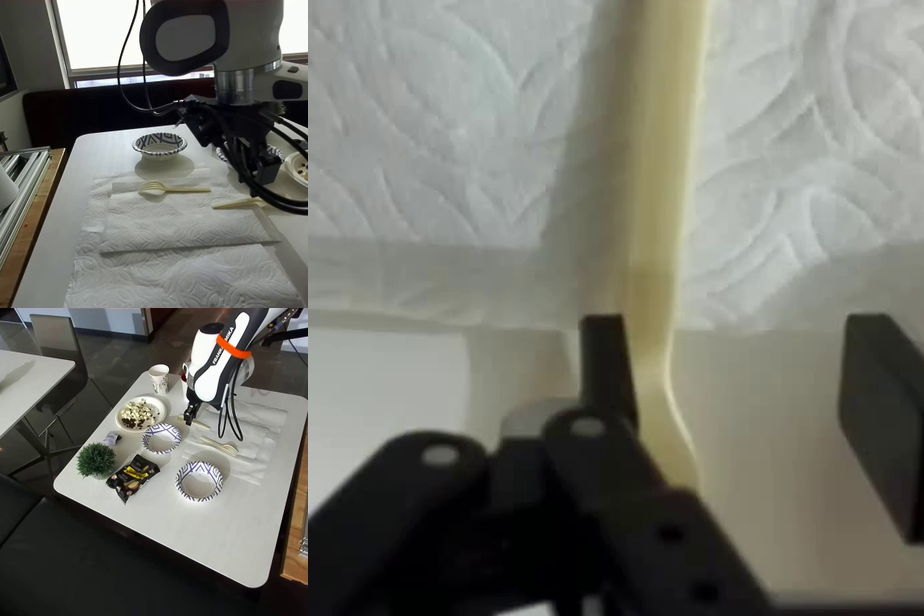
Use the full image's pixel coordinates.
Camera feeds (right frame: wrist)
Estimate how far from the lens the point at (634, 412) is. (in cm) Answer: 13.6 centimeters.
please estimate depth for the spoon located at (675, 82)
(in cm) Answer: It's roughly 16.8 centimeters from the lens.
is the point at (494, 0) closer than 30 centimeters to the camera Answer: yep
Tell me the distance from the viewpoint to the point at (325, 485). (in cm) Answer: Maybe 21.6 centimeters.
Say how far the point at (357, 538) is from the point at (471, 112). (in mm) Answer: Estimated: 88 millimeters.
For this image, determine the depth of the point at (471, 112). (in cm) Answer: 16.9 centimeters, roughly.
